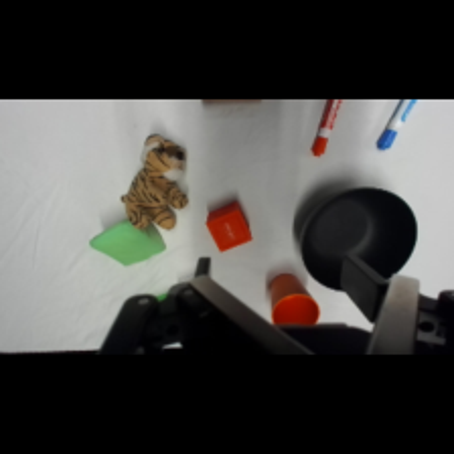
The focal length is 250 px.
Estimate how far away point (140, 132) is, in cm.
38.7
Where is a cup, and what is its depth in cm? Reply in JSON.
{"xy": [292, 305], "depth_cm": 45.5}
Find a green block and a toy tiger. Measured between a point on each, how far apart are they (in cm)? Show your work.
Green block: at (126, 244), depth: about 40.1 cm
Toy tiger: at (150, 195), depth: about 34.5 cm
Difference across the image: about 9.2 cm
Depth difference = 40.1 - 34.5 = 5.6 cm
Total distance = sqrt(difference across the image^2 + depth difference^2) = sqrt(9.2^2 + 5.6^2) = 10.8 cm
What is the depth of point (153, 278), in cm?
47.7
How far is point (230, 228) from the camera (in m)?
0.387
